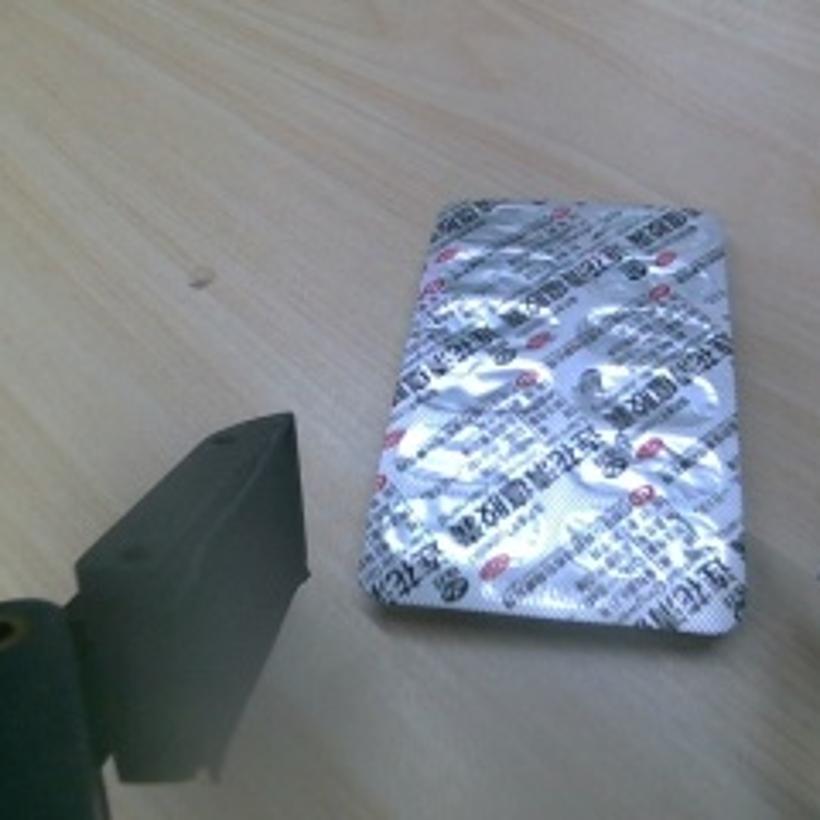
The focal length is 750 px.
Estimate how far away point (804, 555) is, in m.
0.12
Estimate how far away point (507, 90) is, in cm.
18.8
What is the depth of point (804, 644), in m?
0.11
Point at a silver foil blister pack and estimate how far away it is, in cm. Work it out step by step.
Position in the image: (555, 514)
Endpoints: (397, 393), (734, 425)
Size in the image = sqrt((734 - 397)^2 + (425 - 393)^2) = 339 px
Physical size: about 5.7 cm
Depth = focal length * physical size / size in the image = 750 * 5.7 / 339 = 12.6 cm
